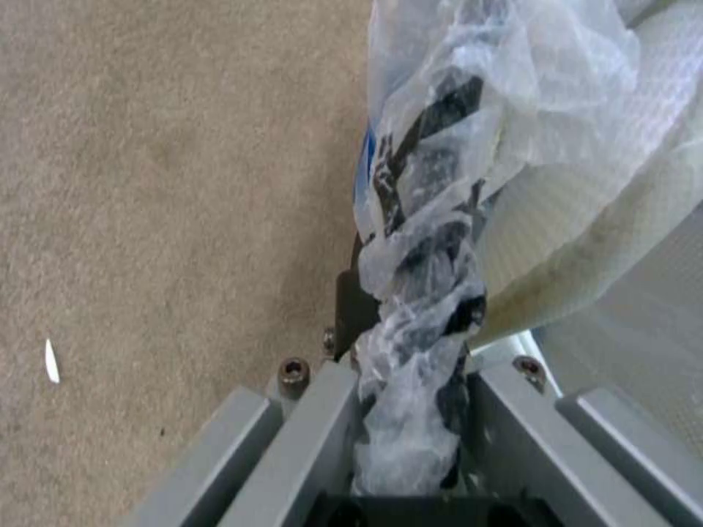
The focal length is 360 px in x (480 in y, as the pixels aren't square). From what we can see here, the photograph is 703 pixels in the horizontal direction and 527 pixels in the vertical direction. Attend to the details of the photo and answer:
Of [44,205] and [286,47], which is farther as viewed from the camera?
[286,47]

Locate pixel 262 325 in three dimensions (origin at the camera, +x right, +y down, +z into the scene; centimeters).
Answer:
(-9.1, 4.6, 36.3)

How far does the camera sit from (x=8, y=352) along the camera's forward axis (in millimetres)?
285

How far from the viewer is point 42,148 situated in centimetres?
29.7

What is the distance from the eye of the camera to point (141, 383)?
315 millimetres

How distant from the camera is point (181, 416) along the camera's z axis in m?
0.33

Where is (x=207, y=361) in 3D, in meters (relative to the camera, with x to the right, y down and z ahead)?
(-0.137, 0.069, 0.337)

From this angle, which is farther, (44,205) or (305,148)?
(305,148)

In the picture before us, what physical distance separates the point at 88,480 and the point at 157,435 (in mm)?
57

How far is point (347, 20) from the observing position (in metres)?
0.40

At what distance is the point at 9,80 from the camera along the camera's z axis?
291mm

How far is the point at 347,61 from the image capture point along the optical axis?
0.40 m

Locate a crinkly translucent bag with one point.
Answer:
(433, 242)

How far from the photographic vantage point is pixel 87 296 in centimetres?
30.4

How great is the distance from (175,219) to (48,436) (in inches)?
6.66

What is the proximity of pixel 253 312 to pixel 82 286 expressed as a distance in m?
0.15

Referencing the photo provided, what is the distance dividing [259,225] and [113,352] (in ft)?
0.51

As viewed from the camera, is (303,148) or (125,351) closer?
(125,351)
